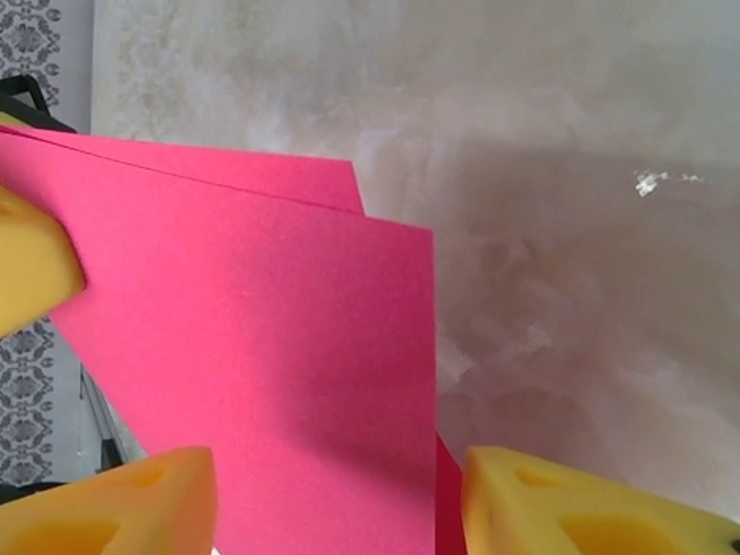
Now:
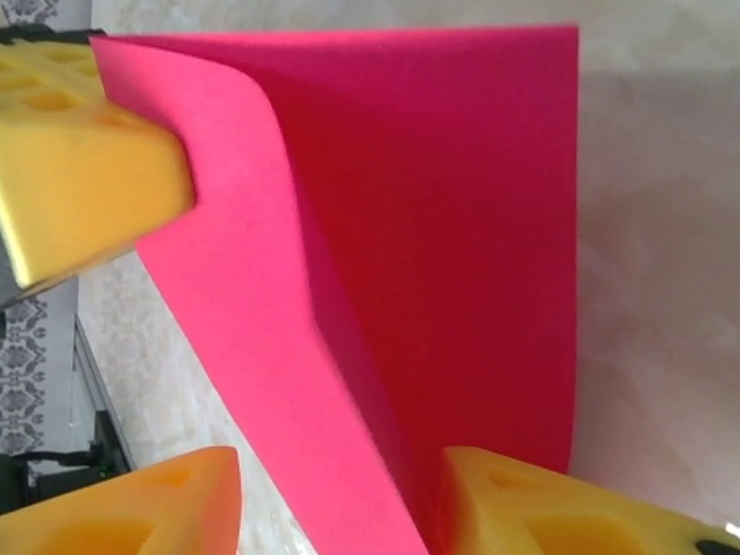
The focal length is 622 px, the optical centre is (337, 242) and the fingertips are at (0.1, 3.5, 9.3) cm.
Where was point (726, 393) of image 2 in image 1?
[670, 423]
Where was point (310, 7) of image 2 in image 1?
[294, 46]
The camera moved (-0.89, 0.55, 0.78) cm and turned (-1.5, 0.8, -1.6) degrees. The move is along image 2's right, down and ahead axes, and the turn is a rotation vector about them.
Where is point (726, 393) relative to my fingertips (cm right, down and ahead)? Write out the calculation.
Same point in image 1: (670, 423)
Lens distortion: small
With the camera's turn undone = (670, 423) rotated by (1.5, -0.8, 1.6) degrees = (652, 413)
Parallax in x = 652 - 726 = -74 px
Pixels from centre = 652 - 337 = 315 px
Depth = (focal length * move right - pixels from centre * move ahead) / parallax = (622 * (-0.89) - 315 * 0.78) / (-74) = (-553.58 - 245.7) / (-74) = -799.28 / (-74) = 10.8 cm
Right of the camera ≈ 6.9 cm
Down from the camera ≈ 2.7 cm
From the fingertips = (right, down, depth) - fingertips = (6.9, 2.7, 10.8) - (0.1, 3.5, 9.3) = (6.8, -0.8, 1.5) cm
Between the fingers? no
